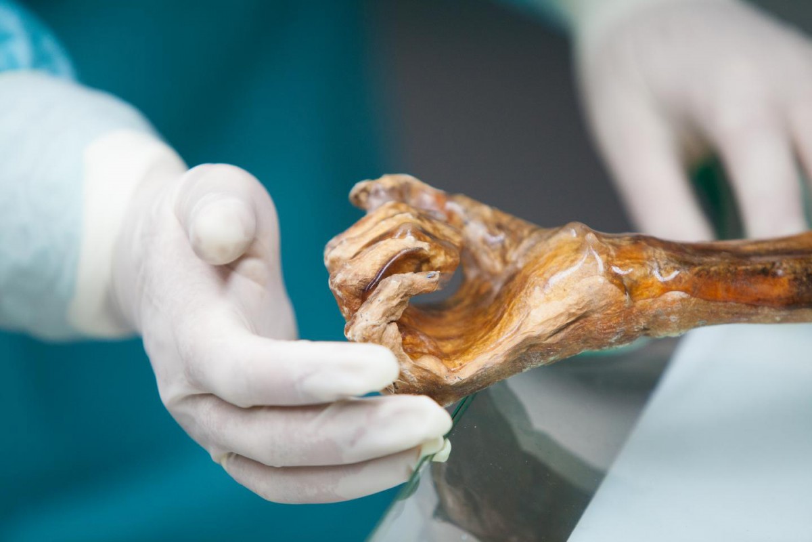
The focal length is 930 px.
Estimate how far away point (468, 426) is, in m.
0.308
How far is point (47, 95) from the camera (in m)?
0.429
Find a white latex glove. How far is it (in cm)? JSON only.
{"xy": [247, 335], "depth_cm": 28.8}
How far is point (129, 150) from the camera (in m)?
0.402
